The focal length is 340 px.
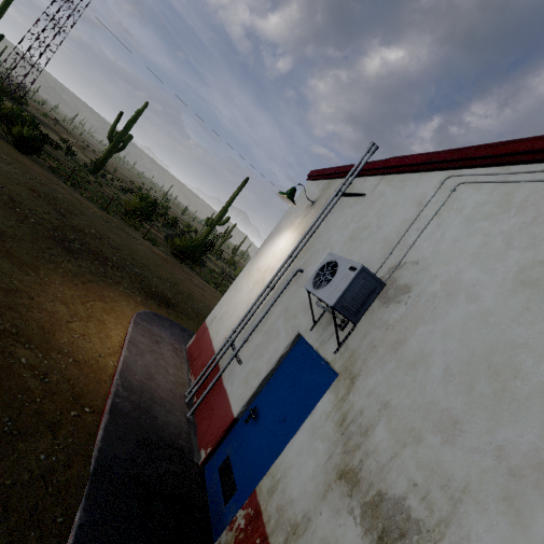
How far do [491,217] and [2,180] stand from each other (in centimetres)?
1203

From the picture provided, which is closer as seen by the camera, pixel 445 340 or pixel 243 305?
pixel 445 340

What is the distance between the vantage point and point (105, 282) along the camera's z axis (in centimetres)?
813

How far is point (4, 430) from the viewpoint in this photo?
3.19 m

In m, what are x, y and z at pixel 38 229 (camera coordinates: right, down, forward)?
(-5.72, -1.03, 8.13)

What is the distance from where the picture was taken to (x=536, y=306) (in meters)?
2.45

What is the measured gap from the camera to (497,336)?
2.54 meters

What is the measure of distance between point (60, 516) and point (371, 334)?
313cm

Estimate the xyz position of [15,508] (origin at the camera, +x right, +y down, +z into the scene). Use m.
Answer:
(-2.00, 1.84, 2.69)

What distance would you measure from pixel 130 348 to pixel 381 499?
489 centimetres

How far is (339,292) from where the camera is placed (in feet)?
11.8

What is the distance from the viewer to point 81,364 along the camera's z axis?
486 cm

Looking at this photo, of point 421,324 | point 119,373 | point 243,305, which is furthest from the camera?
point 243,305

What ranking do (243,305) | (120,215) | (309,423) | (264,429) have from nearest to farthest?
(309,423) → (264,429) → (243,305) → (120,215)

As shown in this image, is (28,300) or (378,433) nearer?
(378,433)

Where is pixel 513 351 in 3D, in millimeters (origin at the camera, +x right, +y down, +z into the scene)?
(1601, 524, 2403)

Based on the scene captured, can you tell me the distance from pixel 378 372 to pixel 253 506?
179 cm

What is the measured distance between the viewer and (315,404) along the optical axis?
369 centimetres

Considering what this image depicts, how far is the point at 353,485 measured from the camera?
2.76 m

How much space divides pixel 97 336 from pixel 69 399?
184 centimetres

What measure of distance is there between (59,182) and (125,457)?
17572mm

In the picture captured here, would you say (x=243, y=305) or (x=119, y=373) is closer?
(x=119, y=373)

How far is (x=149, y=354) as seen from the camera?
252 inches
